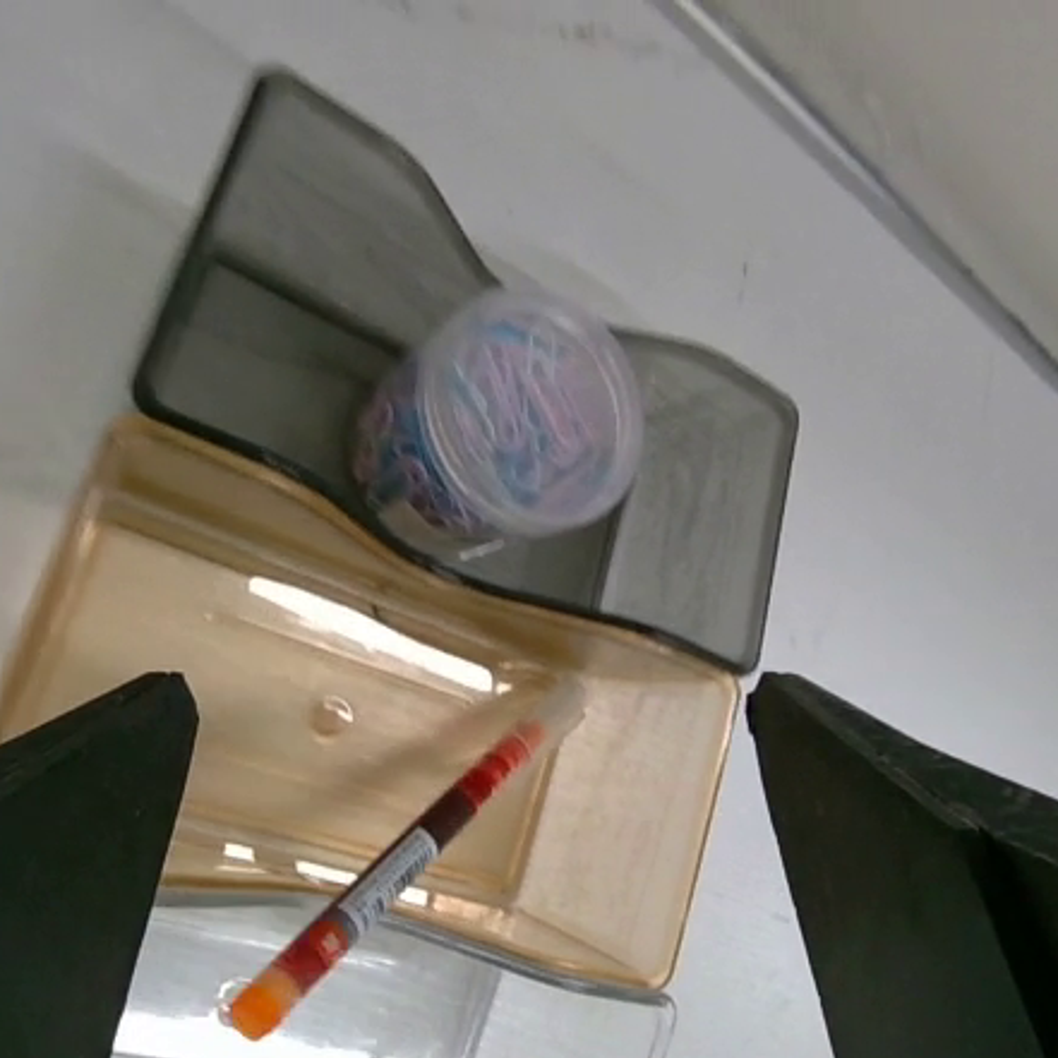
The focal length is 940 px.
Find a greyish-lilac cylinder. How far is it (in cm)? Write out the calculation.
Position in the image: (502, 445)
Opposite edges: (423, 344), (585, 524)
Span in pixels = √((585 - 423)² + (524 - 344)²) = 242 px
Real span ≈ 5.8 cm
Distance from the camera = focal length × real span / span in pixels = 940 × 5.8 / 242 = 22.5 cm
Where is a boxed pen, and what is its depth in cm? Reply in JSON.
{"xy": [394, 869], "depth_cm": 19.6}
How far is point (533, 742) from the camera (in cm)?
25.3
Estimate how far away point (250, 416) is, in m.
0.25
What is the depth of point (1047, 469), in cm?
43.3
